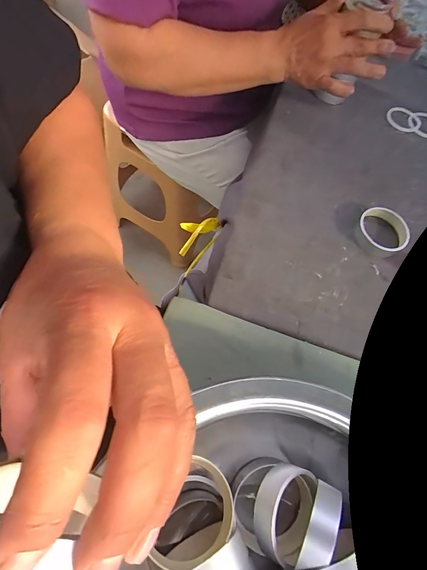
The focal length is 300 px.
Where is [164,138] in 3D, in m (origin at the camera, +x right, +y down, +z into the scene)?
(-0.097, -0.289, 0.593)

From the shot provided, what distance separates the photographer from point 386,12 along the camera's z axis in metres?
0.370

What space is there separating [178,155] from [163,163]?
0.063 meters

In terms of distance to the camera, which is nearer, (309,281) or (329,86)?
(309,281)

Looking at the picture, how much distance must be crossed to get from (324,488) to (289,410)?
0.062 metres

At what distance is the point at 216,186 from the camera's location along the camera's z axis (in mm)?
605

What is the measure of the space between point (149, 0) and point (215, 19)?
0.096 meters

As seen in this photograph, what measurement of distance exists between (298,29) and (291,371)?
1.393ft

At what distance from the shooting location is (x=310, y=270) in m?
0.357

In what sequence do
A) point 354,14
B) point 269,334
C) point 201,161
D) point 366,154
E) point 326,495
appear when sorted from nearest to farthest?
point 326,495
point 269,334
point 354,14
point 366,154
point 201,161

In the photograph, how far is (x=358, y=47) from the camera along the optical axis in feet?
1.256

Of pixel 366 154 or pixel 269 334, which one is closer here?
pixel 269 334

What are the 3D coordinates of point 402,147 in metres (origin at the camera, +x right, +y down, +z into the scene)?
(0.280, -0.204, 0.445)

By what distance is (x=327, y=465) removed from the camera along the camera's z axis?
0.262 metres

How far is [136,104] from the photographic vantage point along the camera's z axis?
56.0 cm

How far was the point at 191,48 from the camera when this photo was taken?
1.314 feet

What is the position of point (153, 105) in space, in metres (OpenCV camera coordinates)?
(-0.110, -0.327, 0.547)

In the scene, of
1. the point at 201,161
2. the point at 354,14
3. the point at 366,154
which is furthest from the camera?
the point at 201,161

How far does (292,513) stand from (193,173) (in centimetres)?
55.4

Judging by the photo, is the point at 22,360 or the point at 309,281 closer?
the point at 22,360

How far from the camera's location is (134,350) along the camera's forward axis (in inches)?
4.65

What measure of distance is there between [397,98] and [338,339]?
0.425 meters

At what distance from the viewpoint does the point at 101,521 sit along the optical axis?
0.094m
